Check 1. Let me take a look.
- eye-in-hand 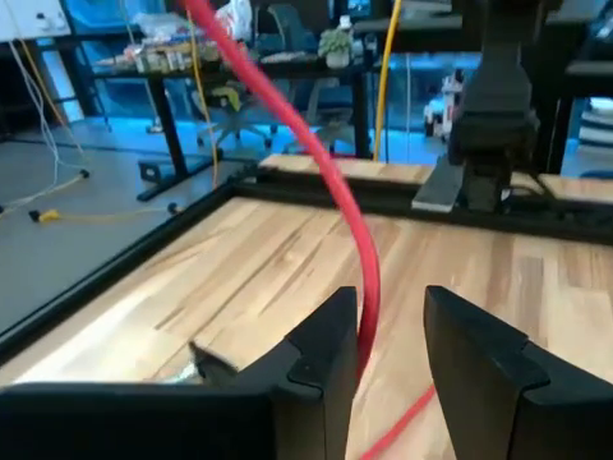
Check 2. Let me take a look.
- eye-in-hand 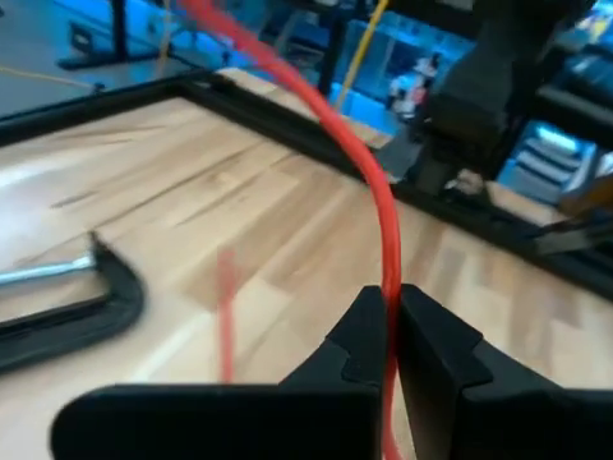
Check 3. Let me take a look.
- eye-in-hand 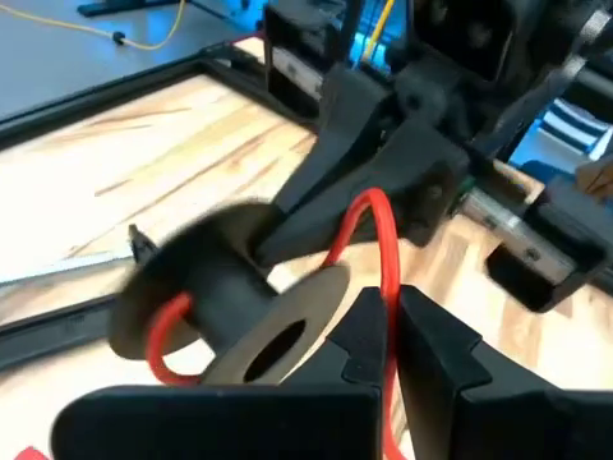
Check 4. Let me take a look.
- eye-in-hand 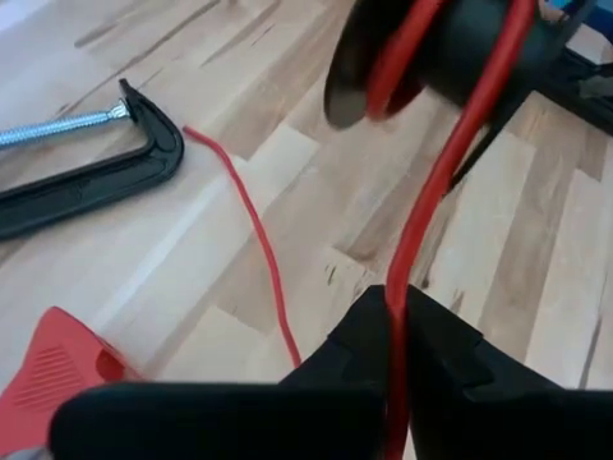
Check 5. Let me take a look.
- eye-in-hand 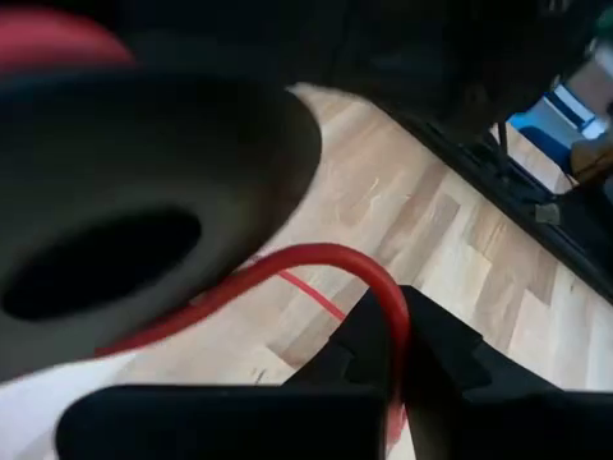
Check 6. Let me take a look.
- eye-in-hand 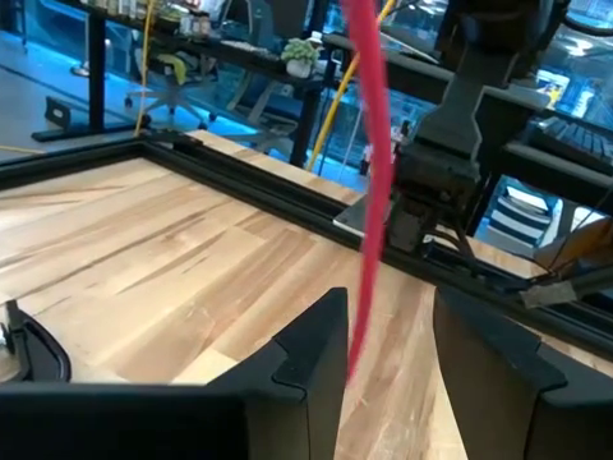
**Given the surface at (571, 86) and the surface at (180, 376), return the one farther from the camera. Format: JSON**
{"answer": "surface at (571, 86)"}

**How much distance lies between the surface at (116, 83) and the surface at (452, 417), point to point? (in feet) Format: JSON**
{"answer_ft": 12.7}

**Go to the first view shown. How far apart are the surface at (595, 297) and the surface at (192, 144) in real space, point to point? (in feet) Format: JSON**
{"answer_ft": 11.9}

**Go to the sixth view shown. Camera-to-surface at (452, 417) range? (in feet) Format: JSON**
{"answer_ft": 1.0}

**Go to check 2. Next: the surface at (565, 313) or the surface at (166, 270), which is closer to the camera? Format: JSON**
{"answer": "surface at (166, 270)"}

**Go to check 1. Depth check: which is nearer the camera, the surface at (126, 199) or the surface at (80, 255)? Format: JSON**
{"answer": "surface at (80, 255)"}

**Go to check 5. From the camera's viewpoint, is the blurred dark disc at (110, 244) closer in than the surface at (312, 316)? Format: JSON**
{"answer": true}

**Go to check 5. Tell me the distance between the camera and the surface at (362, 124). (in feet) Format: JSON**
{"answer_ft": 1.4}

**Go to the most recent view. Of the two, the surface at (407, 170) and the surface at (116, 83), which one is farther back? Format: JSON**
{"answer": "surface at (116, 83)"}

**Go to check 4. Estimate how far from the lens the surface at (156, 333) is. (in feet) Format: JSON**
{"answer_ft": 0.9}

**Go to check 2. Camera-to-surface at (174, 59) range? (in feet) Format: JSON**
{"answer_ft": 10.1}

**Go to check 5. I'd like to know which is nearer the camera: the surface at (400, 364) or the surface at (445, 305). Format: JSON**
{"answer": "surface at (400, 364)"}

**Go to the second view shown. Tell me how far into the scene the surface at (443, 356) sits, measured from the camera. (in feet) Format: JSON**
{"answer_ft": 0.2}

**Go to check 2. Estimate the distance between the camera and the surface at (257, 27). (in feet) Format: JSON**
{"answer_ft": 9.5}

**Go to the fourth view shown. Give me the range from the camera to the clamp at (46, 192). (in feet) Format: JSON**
{"answer_ft": 0.9}

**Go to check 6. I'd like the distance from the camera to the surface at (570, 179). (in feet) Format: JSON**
{"answer_ft": 2.3}

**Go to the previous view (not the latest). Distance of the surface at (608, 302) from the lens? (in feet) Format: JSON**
{"answer_ft": 1.4}

